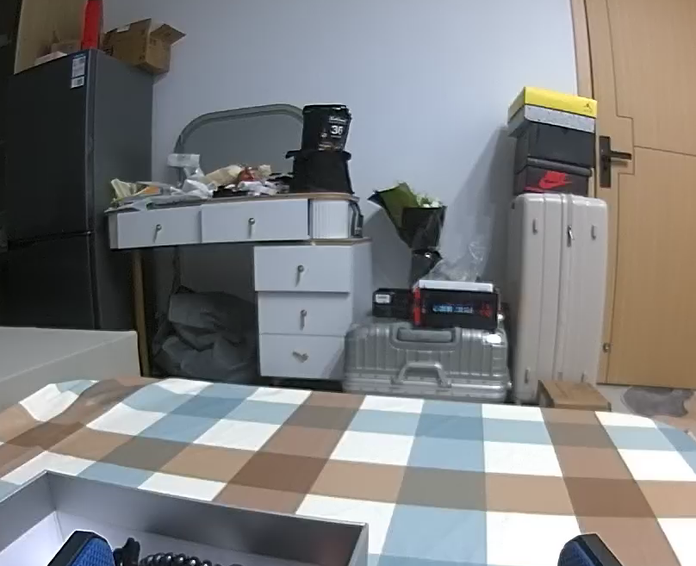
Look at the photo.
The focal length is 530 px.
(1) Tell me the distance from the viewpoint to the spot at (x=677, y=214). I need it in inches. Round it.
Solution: 75
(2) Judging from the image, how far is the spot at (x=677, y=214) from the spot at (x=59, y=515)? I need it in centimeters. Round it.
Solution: 229
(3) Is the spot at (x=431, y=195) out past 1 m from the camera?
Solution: Yes.
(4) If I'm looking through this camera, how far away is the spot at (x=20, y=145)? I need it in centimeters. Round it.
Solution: 194
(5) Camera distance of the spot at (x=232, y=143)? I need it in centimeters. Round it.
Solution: 219
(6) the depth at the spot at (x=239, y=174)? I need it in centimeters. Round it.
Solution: 193
